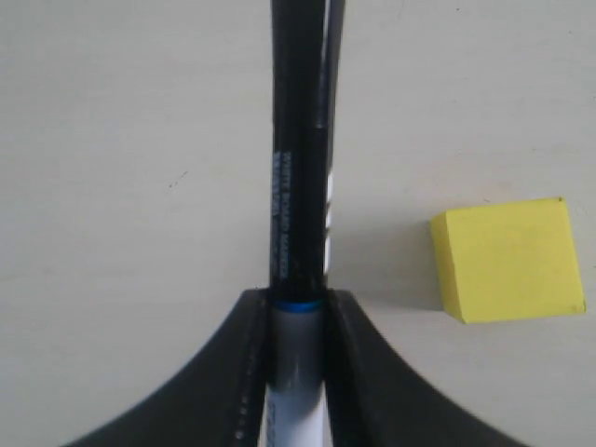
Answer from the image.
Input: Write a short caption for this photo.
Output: A gripper holds a marker upright in the frame above a pale surface with a block resting on it.
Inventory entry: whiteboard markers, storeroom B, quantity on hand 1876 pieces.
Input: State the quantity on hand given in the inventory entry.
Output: The quantity on hand is 1876 pieces.
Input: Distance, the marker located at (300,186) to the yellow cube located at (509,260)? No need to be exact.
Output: 19 cm.
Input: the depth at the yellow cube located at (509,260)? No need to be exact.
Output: 24 cm.
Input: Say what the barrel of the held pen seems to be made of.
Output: It seems to be made of plastic.
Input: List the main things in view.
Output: whiteboard marker, yellow block, dark gripper fingers, pale tabletop
